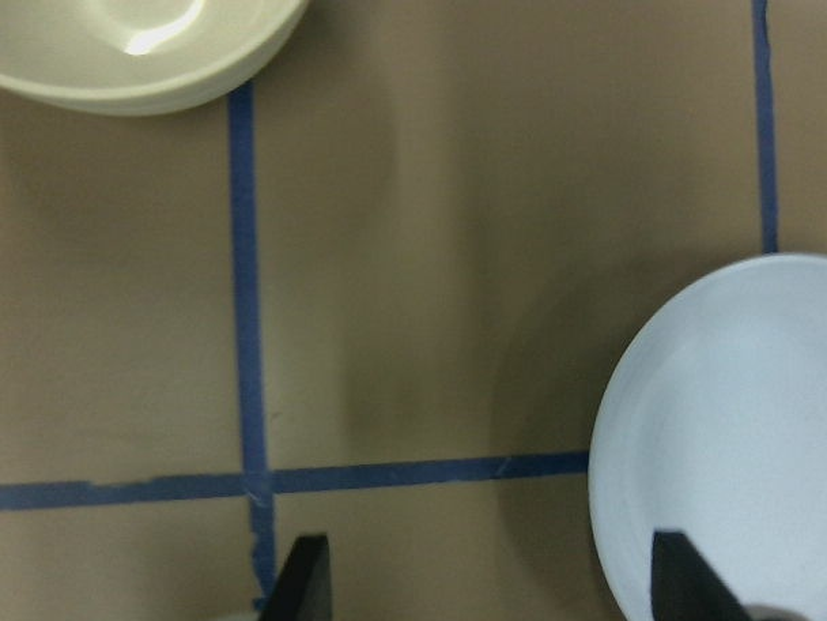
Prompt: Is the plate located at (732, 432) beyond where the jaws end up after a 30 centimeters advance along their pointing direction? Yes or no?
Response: No

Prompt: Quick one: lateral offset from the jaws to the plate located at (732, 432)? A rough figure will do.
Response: 12 centimeters right

